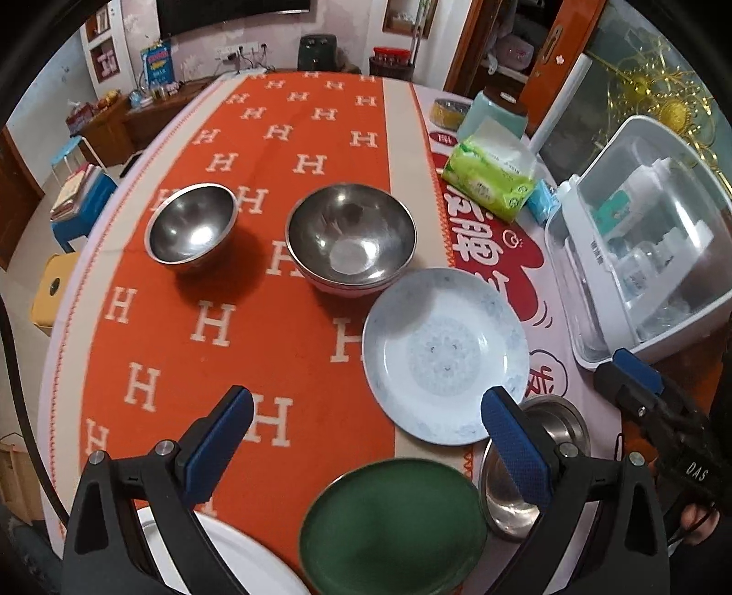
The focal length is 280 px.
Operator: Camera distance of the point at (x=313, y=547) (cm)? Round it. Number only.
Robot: 18
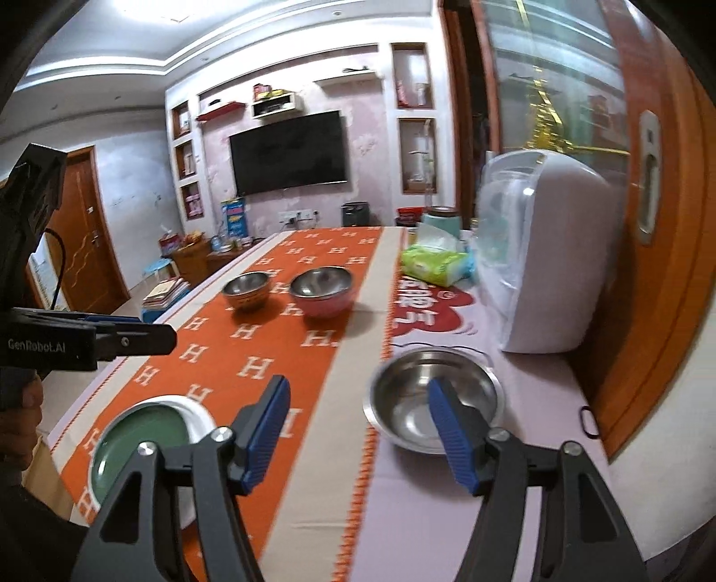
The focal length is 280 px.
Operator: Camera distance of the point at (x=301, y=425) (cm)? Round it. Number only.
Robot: 30
